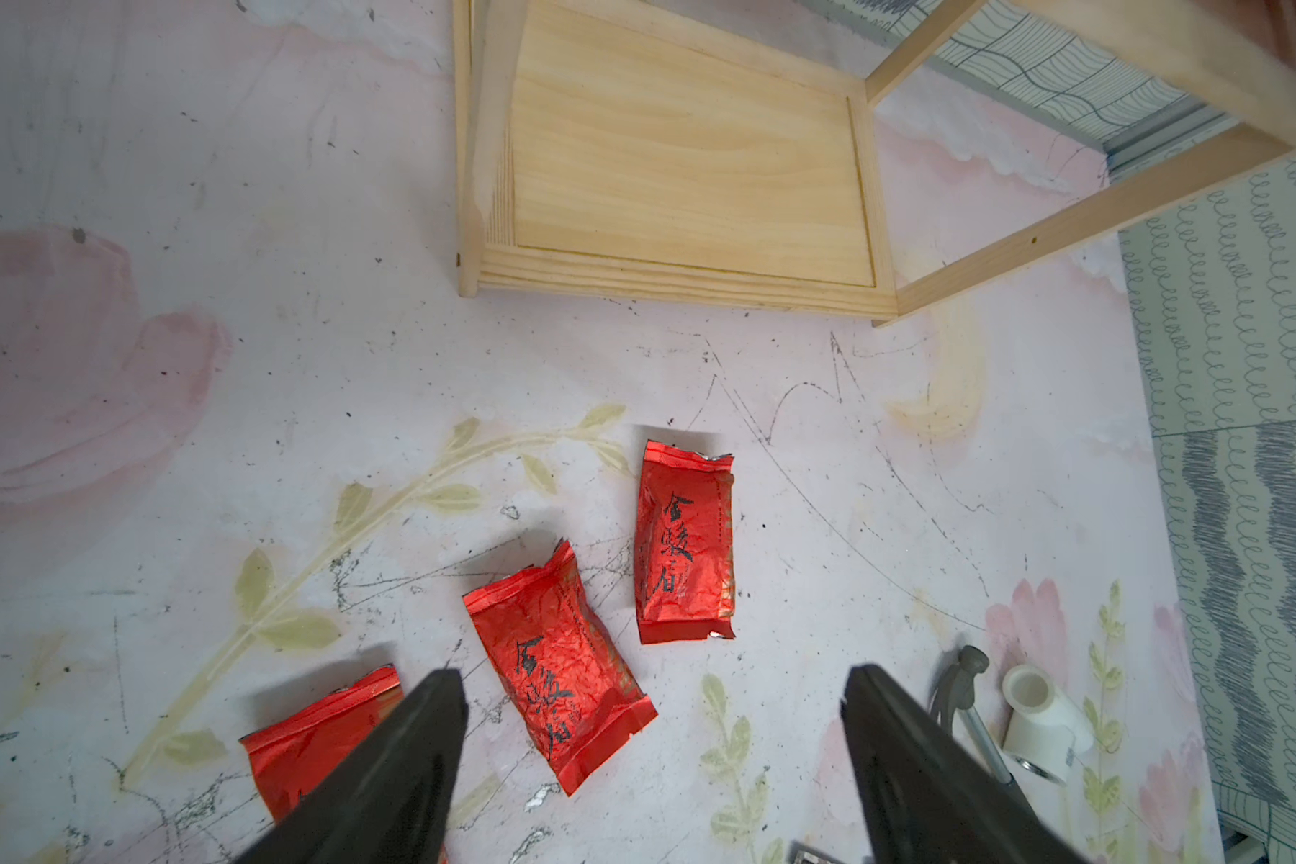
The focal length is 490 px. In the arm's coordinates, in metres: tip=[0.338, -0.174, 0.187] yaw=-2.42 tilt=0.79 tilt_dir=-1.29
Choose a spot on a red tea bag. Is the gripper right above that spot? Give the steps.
Red tea bag: at (297, 751)
Spot straight below the gripper: (531, 608)
Error right in the image ≈ -0.088 m
Error up in the image ≈ -0.048 m
Image right, in the arm's axes = (cos(yaw), sin(yaw)) = (cos(-2.42), sin(-2.42)) = (-0.751, -0.661)
Image up, in the arm's axes = (-sin(yaw), cos(yaw)) = (0.661, -0.751)
Move = error right · image right + error up · image up = -0.088 · (-0.751, -0.661) + (-0.048) · (0.661, -0.751) = (0.034, 0.094) m
Goal = tip + move = (0.338, -0.174) + (0.034, 0.094) = (0.372, -0.080) m
Distance to move = √(0.034² + 0.094²) = 0.100 m
Lined up (within 0.02 m)? 0.100 ≥ 0.02, so no
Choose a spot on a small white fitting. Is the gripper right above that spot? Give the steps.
Small white fitting: at (1050, 736)
Spot straight below the gripper: (531, 608)
Error right in the image ≈ 0.366 m
Error up in the image ≈ -0.099 m
Image right, in the arm's axes = (cos(yaw), sin(yaw)) = (cos(-2.42), sin(-2.42)) = (-0.751, -0.661)
Image up, in the arm's axes = (-sin(yaw), cos(yaw)) = (0.661, -0.751)
Move = error right · image right + error up · image up = 0.366 · (-0.751, -0.661) + (-0.099) · (0.661, -0.751) = (-0.340, -0.168) m
Goal = tip + move = (0.338, -0.174) + (-0.340, -0.168) = (-0.002, -0.342) m
Distance to move = √((-0.340)² + (-0.168)²) = 0.379 m
Lined up (within 0.02 m)? 0.379 ≥ 0.02, so no
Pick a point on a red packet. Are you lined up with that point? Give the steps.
Red packet: at (585, 706)
Spot straight below the gripper: (531, 608)
Error right in the image ≈ 0.027 m
Error up in the image ≈ -0.042 m
Image right, in the arm's axes = (cos(yaw), sin(yaw)) = (cos(-2.42), sin(-2.42)) = (-0.751, -0.661)
Image up, in the arm's axes = (-sin(yaw), cos(yaw)) = (0.661, -0.751)
Move = error right · image right + error up · image up = 0.027 · (-0.751, -0.661) + (-0.042) · (0.661, -0.751) = (-0.048, 0.014) m
Goal = tip + move = (0.338, -0.174) + (-0.048, 0.014) = (0.290, -0.160) m
Distance to move = √((-0.048)² + 0.014²) = 0.050 m
Lined up (within 0.02 m)? 0.050 ≥ 0.02, so no
